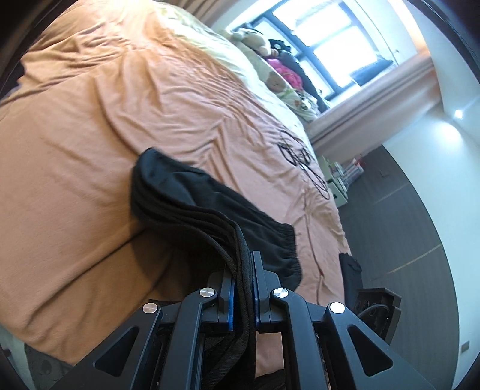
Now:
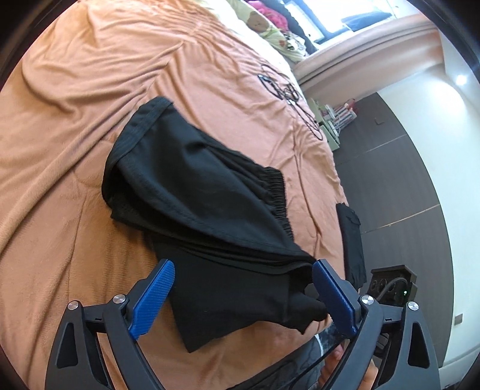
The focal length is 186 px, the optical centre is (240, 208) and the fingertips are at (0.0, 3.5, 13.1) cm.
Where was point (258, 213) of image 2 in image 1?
[275, 256]
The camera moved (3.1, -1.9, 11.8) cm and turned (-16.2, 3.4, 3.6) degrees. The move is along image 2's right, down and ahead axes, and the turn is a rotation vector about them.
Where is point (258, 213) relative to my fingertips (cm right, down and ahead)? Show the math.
In image 1: (275, 256)
Lens distortion: too large to triangulate
Estimated depth: about 17.4 cm
Right of the camera = (x - centre x) * depth / focal length = (258 - 240) * 17.4 / 186 = 1.7 cm
Down from the camera = (y - centre y) * depth / focal length = (213 - 208) * 17.4 / 186 = 0.5 cm
From the fingertips = (right, down, depth) - fingertips = (1.7, 0.5, 17.4) - (0.0, 3.5, 13.1) = (1.7, -3.0, 4.3) cm
Between the fingers? no
